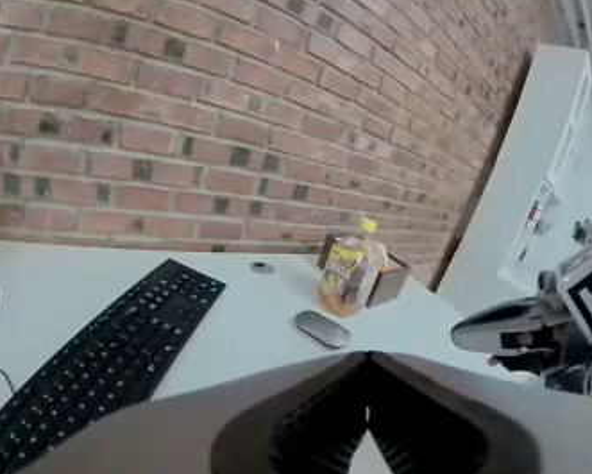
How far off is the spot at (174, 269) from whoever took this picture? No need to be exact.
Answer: 51 centimetres
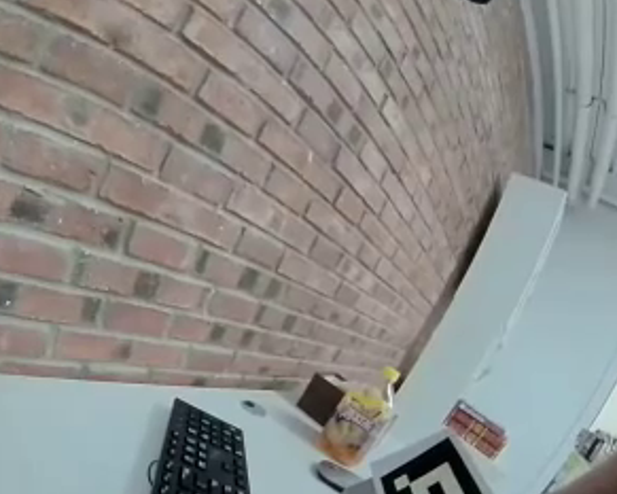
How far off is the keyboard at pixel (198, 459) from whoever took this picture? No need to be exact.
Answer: 31 centimetres
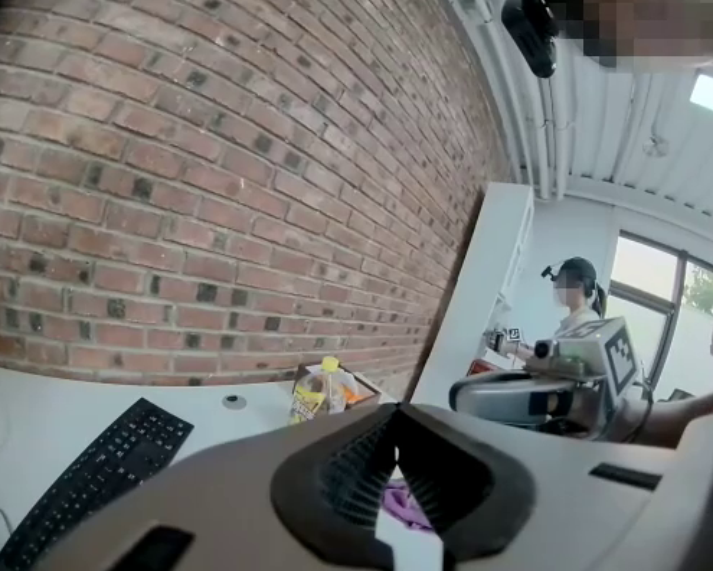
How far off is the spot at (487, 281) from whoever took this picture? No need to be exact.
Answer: 103 centimetres
